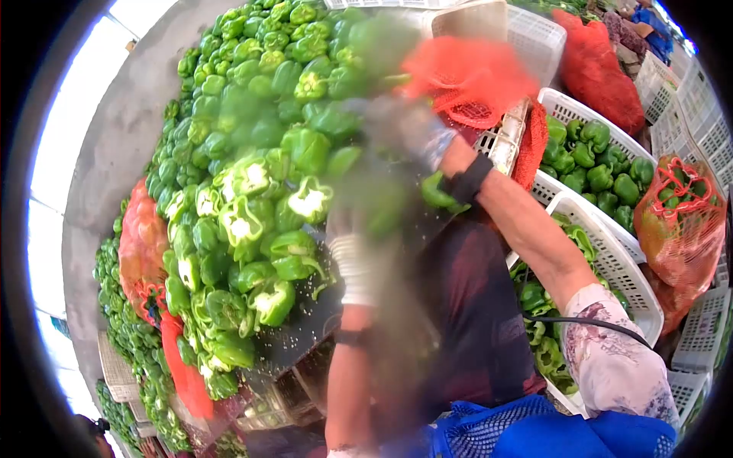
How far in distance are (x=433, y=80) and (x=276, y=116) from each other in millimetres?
439

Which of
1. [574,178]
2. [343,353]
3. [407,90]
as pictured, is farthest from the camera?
[574,178]

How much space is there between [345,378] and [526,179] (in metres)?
0.51

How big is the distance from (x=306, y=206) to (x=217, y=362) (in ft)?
1.52

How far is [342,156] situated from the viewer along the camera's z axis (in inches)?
17.93

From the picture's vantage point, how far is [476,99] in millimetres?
442

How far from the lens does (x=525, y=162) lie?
0.43 m

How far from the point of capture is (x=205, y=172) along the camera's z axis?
591 millimetres

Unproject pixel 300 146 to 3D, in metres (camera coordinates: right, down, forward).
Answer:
(-0.168, -0.175, 0.408)

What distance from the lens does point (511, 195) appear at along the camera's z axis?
0.805ft

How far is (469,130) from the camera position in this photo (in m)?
0.44

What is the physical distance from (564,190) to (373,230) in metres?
0.44

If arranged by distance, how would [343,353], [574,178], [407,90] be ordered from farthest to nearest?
[574,178] > [407,90] > [343,353]

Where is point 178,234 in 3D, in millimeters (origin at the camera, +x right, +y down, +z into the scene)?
(-542, -6, 430)

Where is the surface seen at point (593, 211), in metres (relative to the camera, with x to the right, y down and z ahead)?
(0.474, -0.058, 0.380)

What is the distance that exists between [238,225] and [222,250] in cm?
10.5

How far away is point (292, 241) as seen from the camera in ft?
1.26

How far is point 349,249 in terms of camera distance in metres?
0.35

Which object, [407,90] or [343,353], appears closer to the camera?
[343,353]

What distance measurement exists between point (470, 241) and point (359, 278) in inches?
7.01

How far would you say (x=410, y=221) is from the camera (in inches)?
15.28
